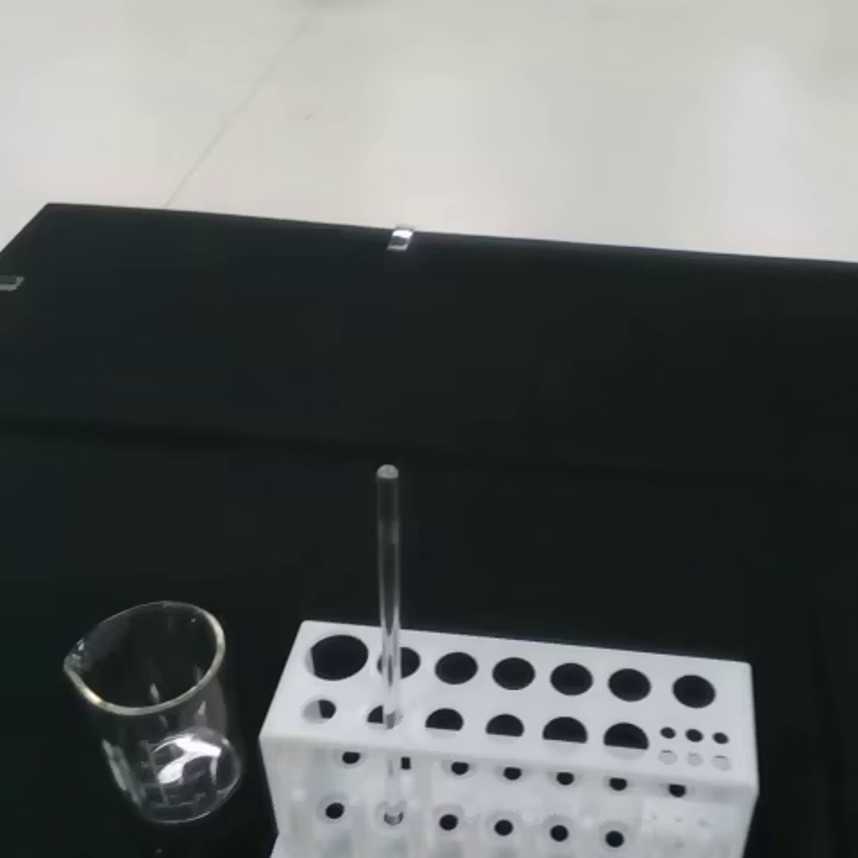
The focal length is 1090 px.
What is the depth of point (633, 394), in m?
0.867
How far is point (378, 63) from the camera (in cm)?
345.1
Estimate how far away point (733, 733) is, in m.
0.513
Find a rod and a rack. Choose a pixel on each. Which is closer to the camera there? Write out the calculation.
Rod: at (386, 590), depth ≈ 45.0 cm
Rack: at (517, 749), depth ≈ 50.0 cm
Compare the depths: 45.0 < 50.0
Answer: rod
